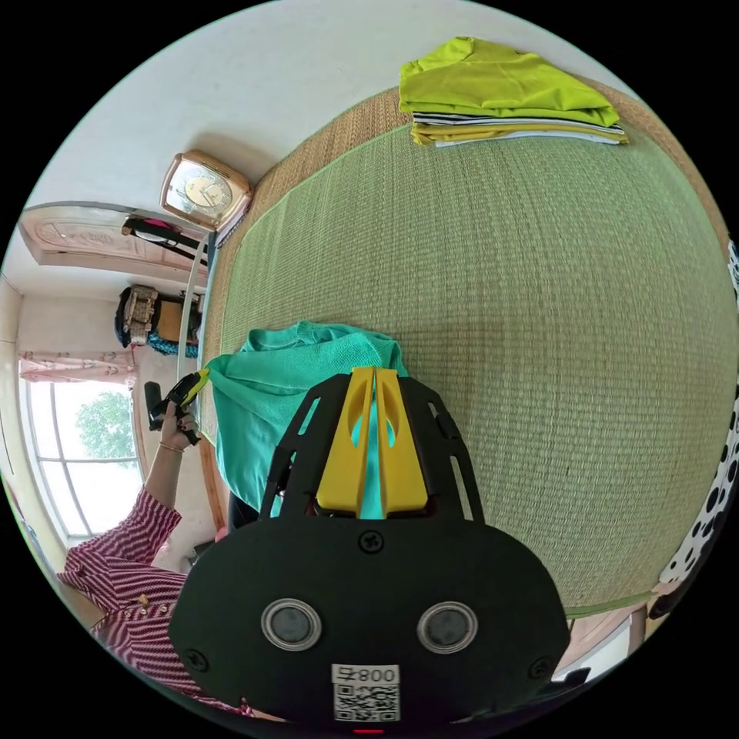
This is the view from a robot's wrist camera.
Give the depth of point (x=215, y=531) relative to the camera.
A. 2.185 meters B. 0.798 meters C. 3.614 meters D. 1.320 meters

A.

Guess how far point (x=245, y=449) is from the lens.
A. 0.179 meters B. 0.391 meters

B.

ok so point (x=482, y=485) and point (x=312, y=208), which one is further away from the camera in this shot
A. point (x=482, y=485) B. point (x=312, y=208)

B.

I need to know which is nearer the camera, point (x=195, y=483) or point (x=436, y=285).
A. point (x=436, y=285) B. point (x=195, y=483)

A.

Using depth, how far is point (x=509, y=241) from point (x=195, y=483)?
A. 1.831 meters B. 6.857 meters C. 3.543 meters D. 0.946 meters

C.

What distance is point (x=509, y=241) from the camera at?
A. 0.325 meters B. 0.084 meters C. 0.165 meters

C.

